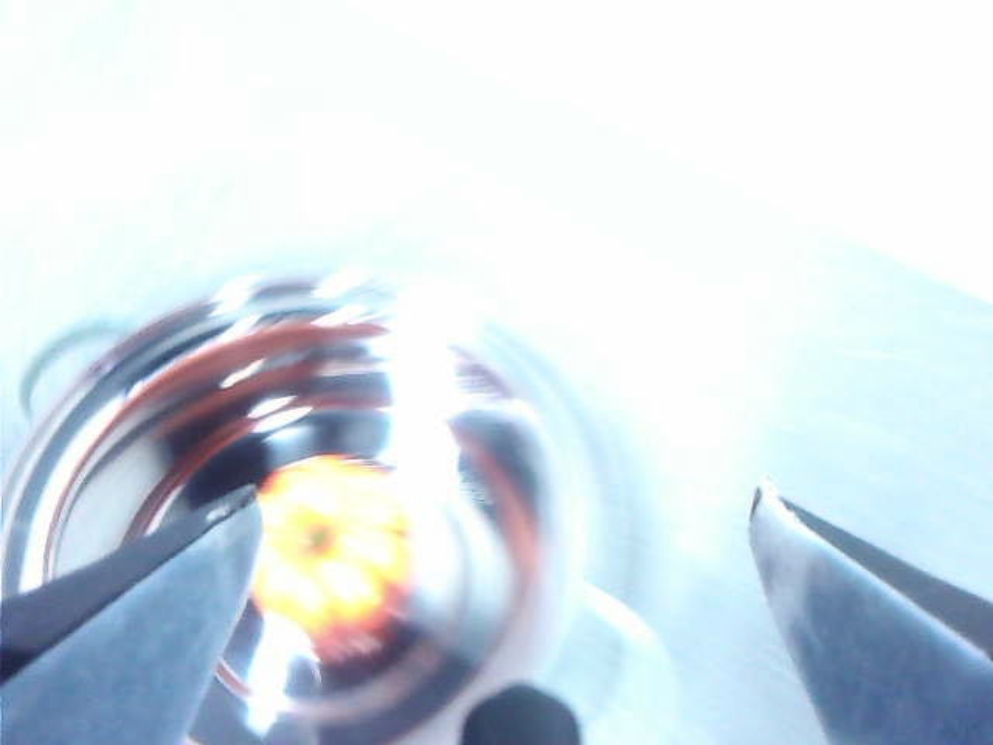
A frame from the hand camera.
Sideways move to line up with the pot @ column 93, row 450, please. A rough figure will do. 18 centimeters left
What distance is the pot @ column 93, row 450 from the camera at? A rough figure will do. Approximately 30 centimeters
